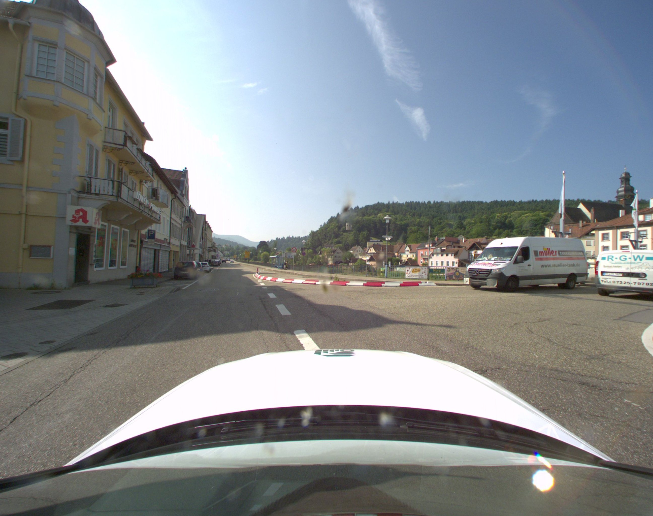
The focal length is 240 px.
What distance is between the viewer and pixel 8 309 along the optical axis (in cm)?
679

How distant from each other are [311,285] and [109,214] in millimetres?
11716

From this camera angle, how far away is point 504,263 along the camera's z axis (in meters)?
10.9

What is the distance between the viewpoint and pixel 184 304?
8.03 meters

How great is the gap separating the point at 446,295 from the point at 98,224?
15.2 metres

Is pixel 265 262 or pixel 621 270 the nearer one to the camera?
pixel 621 270

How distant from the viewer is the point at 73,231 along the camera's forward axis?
414 inches

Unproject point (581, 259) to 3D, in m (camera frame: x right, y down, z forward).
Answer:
(12.97, 0.15, 12.67)

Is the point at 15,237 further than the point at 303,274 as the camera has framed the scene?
No

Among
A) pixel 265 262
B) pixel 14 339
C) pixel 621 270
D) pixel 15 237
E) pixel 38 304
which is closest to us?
pixel 14 339

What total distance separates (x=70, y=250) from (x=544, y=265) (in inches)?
834

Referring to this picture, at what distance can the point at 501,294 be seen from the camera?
31.7ft

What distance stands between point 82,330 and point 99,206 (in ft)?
28.9

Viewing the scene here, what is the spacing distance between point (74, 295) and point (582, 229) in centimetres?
10100

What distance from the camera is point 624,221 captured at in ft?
171

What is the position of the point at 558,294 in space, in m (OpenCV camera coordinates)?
(9.03, 1.50, 9.69)

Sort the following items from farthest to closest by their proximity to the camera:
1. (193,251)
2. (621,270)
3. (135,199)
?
1. (193,251)
2. (135,199)
3. (621,270)

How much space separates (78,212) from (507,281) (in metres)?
18.5

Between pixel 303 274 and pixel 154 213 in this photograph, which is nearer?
pixel 154 213

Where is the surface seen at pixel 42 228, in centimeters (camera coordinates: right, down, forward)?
(-1182, -112, 999)

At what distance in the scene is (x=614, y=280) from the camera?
30.4ft

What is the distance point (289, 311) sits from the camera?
23.2 feet

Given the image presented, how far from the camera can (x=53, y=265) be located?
1007cm
